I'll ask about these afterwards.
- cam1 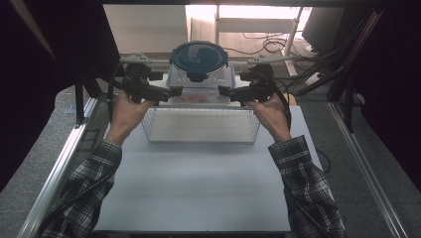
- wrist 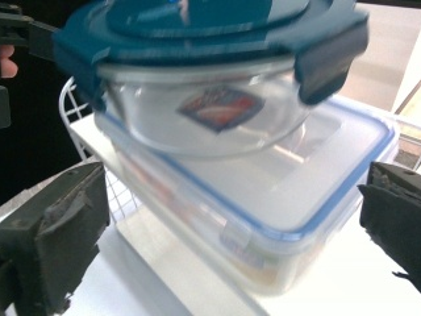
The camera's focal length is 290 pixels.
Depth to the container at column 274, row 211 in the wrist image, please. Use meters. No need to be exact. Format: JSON {"result_m": 0.14}
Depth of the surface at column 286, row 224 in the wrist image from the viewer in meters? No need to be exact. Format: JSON {"result_m": 0.13}
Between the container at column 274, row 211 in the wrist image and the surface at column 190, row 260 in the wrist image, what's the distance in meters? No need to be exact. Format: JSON {"result_m": 0.29}
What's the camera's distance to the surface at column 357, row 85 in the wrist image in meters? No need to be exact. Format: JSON {"result_m": 1.56}
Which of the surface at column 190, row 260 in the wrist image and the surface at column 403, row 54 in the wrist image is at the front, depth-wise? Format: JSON {"result": "surface at column 190, row 260 in the wrist image"}
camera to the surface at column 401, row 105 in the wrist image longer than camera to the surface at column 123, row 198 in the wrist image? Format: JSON {"result": true}
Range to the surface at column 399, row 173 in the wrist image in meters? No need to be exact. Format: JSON {"result_m": 0.08}
